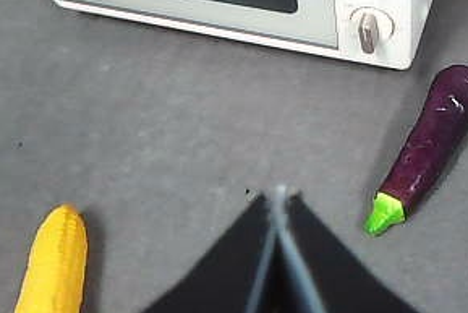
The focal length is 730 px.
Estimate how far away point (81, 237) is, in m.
0.56
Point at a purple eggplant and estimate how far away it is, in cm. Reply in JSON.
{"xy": [449, 112], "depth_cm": 57.8}
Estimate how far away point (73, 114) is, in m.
0.67
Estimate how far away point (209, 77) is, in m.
0.68
